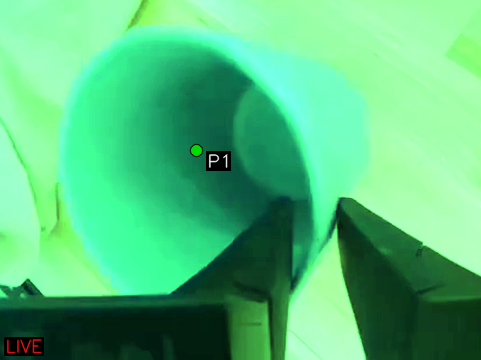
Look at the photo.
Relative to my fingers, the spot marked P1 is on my left.
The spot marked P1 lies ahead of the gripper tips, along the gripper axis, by 53 mm.
